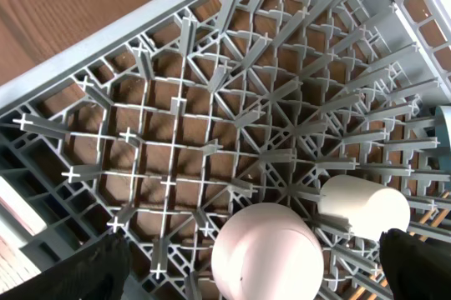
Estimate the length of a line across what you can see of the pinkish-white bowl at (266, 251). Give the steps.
Actual span: about 11.1 cm
Edge pixels: (212, 251), (321, 251)
Span in the image = 321 - 212 = 109 px
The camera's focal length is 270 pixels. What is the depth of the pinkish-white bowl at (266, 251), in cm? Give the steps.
Depth = focal length * actual span / span in the image = 270 * 11.1 / 109 = 27.5 cm
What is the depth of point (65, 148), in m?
0.290
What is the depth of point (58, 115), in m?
0.278
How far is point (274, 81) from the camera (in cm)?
34.9
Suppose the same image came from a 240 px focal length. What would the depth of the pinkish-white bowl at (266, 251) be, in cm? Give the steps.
Depth = focal length * actual span / span in the image = 240 * 11.1 / 109 = 24.4 cm
